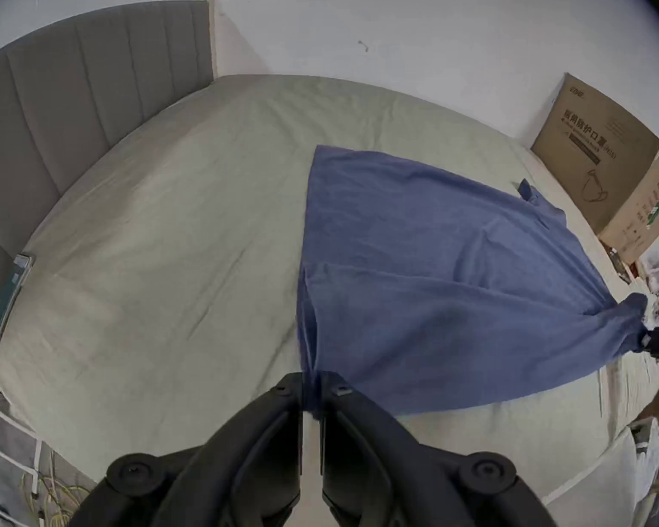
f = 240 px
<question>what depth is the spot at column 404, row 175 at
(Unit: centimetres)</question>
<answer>35.3cm</answer>
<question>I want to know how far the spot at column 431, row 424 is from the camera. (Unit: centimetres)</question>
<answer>16.2cm</answer>
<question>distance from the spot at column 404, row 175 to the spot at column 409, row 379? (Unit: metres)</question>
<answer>0.293m</answer>
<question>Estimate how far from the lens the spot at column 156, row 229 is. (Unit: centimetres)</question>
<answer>23.5cm</answer>
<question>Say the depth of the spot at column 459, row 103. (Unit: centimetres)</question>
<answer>81.3cm</answer>
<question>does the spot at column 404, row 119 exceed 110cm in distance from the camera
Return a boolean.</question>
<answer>false</answer>
